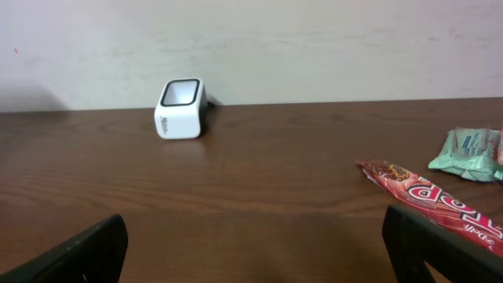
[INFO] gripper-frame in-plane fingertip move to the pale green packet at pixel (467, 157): right: 286 millimetres; down: 88 millimetres
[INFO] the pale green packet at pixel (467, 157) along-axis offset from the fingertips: 224 millimetres
